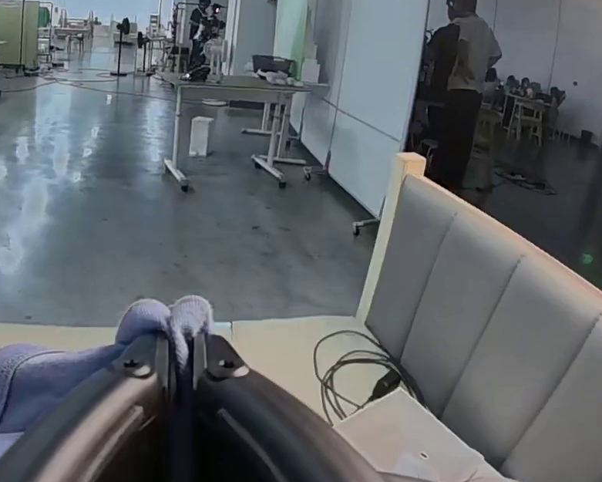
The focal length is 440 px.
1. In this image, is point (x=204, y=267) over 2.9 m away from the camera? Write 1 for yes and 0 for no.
0
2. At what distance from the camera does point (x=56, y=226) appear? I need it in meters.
About 2.09 m
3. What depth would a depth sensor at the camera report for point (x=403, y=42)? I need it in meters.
About 2.45 m
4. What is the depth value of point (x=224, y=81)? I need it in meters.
About 2.87 m
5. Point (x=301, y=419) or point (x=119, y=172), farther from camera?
Point (x=119, y=172)
